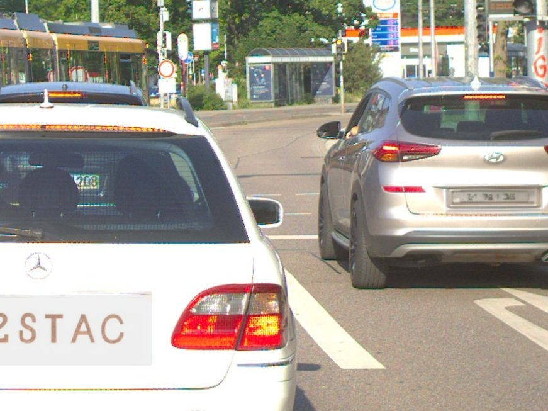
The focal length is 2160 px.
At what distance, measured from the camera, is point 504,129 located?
629 inches

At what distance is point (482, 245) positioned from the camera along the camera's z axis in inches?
627

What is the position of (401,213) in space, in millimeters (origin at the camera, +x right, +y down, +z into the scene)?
(935, 58, 15958)

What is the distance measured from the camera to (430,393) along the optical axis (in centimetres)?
1119

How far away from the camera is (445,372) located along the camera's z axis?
11989 mm

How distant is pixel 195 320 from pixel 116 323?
0.28 m

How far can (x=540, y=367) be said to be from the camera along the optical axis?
1233 centimetres

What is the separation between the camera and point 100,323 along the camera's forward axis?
6.94m

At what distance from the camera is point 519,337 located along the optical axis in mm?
13682

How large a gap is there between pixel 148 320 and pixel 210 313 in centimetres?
20

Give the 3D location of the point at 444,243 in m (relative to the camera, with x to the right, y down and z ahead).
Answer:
(1.25, 0.28, 15.96)

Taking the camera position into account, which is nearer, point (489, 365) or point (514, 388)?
point (514, 388)

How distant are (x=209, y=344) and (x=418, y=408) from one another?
392cm

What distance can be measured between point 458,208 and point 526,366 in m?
3.74

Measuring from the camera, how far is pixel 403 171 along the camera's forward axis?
16.1m

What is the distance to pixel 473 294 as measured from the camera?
16203 millimetres

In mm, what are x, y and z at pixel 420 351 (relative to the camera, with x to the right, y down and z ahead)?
(878, 868, 13042)

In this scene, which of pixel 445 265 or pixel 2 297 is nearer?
pixel 2 297

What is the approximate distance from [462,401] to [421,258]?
5.66 metres

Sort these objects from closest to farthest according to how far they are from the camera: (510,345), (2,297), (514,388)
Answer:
(2,297)
(514,388)
(510,345)

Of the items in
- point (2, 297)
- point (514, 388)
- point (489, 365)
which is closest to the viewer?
point (2, 297)

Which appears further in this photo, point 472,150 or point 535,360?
point 472,150

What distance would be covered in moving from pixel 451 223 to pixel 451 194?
8.4 inches
